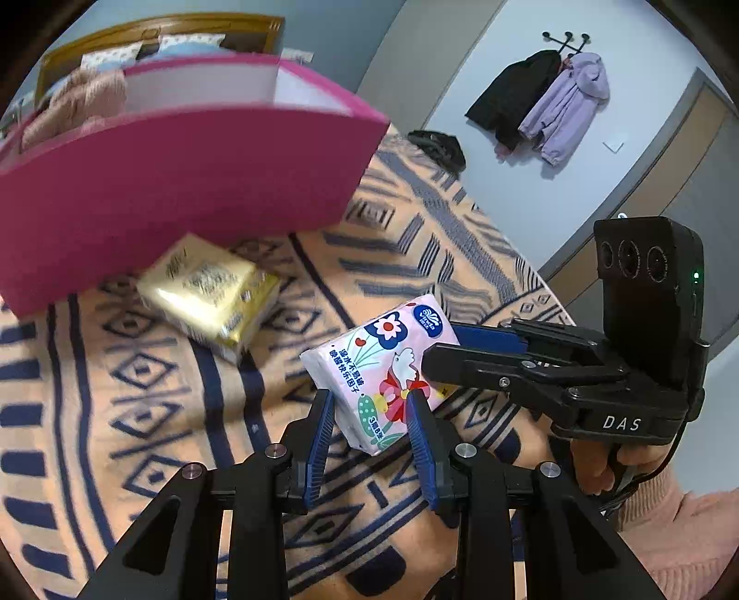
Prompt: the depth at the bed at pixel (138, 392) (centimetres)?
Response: 10.8 cm

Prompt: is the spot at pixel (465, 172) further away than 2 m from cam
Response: no

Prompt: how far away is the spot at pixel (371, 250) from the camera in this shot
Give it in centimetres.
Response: 24.1 cm

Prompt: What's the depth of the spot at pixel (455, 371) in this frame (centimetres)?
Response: 13.2 cm

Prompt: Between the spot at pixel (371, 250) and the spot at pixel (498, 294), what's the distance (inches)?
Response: 6.0 in

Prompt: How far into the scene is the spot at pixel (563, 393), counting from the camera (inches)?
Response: 3.9 in

